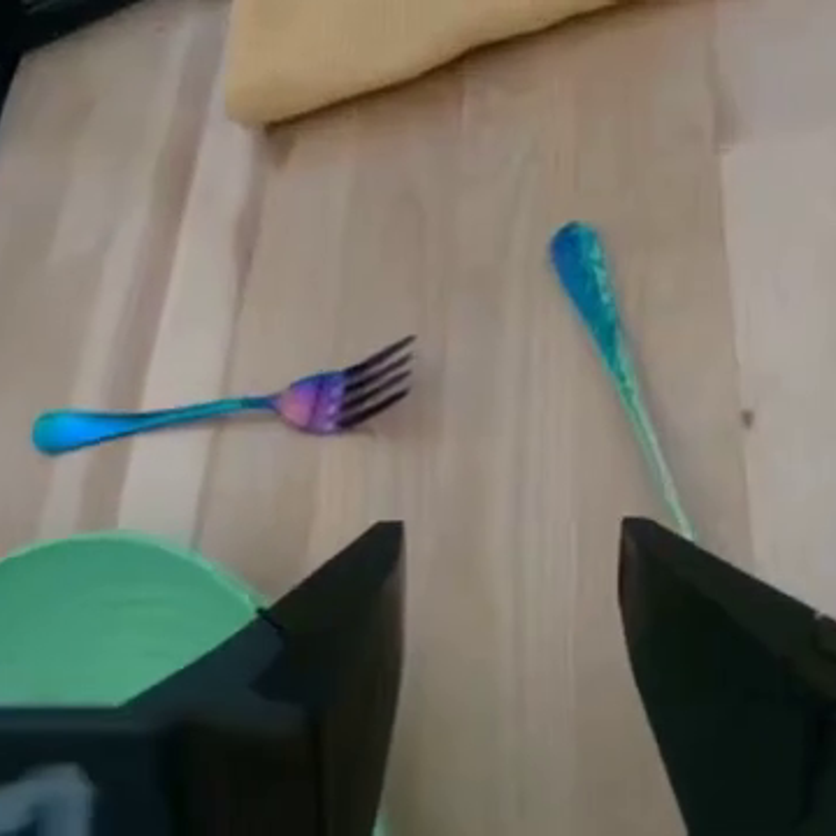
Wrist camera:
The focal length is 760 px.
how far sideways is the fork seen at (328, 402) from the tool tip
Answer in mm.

50 mm left or so.

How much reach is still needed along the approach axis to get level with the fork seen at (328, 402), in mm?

158 mm in the pointing direction.

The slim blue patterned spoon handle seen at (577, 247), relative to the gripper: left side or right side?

Right, judging by the image.

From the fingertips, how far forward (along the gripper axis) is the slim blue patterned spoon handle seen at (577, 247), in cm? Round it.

It's 15 cm.

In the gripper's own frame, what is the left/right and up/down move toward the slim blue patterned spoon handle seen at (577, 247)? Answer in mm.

Go 35 mm right and 23 mm up.

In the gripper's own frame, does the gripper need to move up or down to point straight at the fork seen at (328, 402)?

You'd move down.

